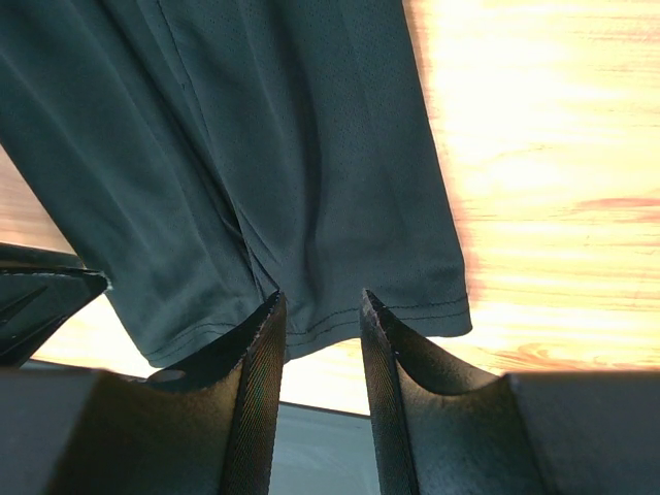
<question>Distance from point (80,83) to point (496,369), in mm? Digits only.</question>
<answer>267</answer>
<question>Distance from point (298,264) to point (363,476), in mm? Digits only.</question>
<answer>193</answer>
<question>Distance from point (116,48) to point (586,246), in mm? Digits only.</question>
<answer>234</answer>
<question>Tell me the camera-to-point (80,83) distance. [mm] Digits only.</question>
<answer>189</answer>
